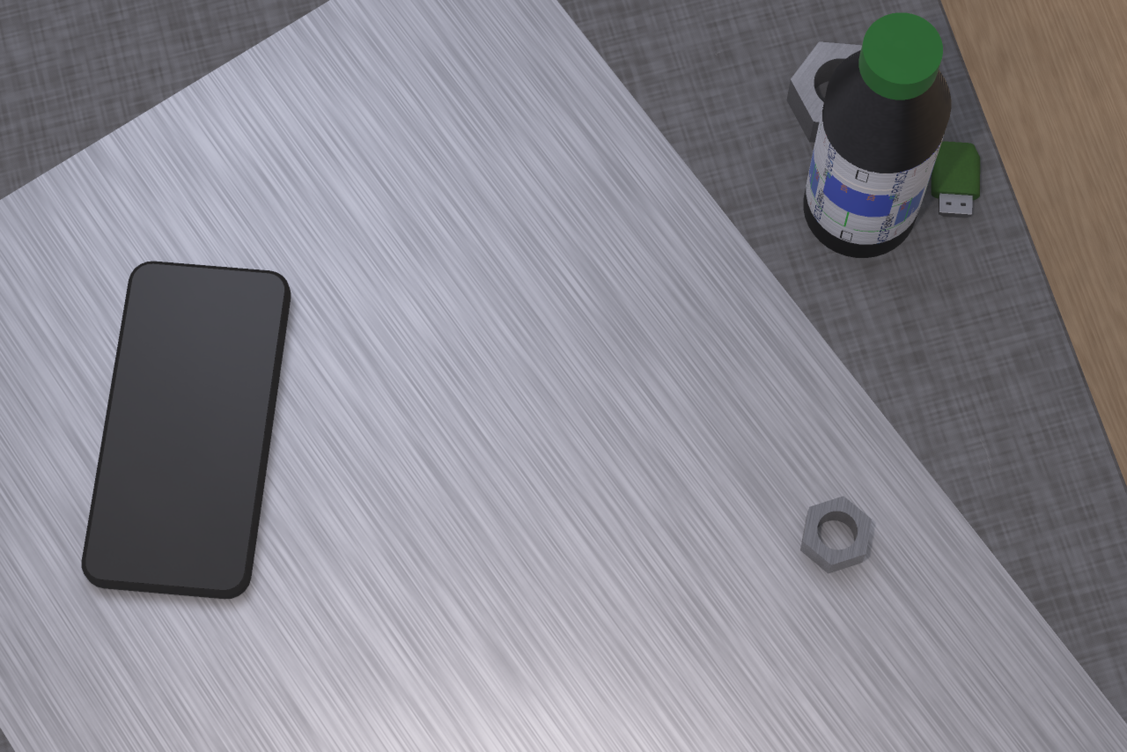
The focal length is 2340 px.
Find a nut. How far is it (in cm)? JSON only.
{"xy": [843, 515], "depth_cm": 94.8}
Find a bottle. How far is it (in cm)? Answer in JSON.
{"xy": [878, 138], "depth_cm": 89.7}
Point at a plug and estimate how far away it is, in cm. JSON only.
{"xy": [956, 179], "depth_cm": 100.1}
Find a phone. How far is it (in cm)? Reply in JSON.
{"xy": [187, 431], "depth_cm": 96.4}
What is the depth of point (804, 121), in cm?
101.0
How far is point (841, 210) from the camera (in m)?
0.960
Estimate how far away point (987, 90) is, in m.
1.906
